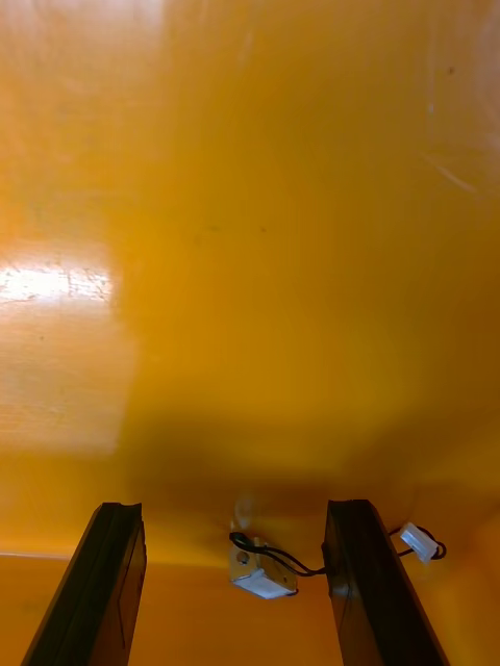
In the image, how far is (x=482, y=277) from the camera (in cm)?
7.0

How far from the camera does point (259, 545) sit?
11.6cm

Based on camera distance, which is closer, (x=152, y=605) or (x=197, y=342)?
(x=197, y=342)

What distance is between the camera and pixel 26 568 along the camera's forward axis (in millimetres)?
124

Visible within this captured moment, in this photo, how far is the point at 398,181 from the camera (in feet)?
0.20

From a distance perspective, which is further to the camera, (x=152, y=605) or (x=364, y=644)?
(x=152, y=605)

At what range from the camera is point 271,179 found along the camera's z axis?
6.0cm

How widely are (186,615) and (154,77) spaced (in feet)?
0.46

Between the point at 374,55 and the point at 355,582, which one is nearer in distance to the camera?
the point at 374,55

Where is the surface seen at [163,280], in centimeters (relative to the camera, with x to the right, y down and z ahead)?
(-1.3, -0.7, 7.0)

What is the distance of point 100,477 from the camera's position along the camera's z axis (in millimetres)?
102

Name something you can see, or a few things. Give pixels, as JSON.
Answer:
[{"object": "black cable", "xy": [245, 544]}]

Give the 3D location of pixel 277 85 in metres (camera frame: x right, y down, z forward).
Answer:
(0.005, -0.031, 0.053)

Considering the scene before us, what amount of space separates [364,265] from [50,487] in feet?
0.31

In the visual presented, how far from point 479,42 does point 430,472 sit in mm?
92

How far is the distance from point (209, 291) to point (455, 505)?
0.09m

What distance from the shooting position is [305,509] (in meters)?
0.11

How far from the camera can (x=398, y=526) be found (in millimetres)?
118
